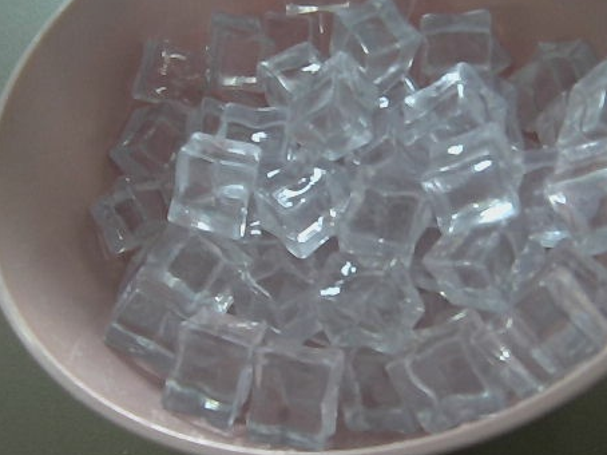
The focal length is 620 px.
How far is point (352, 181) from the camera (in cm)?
19.5
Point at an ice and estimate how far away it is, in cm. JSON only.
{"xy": [215, 167], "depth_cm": 20.0}
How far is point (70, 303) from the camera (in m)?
0.181
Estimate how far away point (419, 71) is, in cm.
21.4
